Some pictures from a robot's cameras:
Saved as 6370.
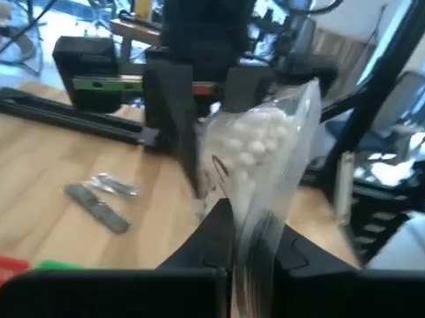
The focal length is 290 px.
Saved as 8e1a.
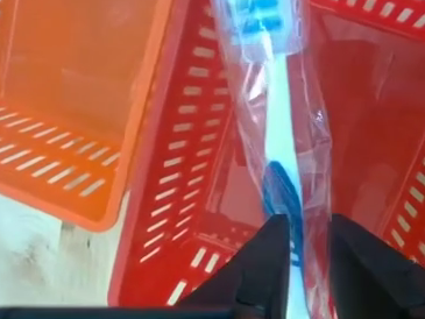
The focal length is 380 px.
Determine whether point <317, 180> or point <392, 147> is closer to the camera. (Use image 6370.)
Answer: point <317, 180>
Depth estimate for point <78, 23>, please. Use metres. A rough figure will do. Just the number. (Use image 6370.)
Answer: 3.6
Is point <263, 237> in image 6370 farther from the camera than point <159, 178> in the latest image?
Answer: No.
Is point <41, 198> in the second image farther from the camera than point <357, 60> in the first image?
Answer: No.
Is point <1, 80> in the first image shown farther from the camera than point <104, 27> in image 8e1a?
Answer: Yes.
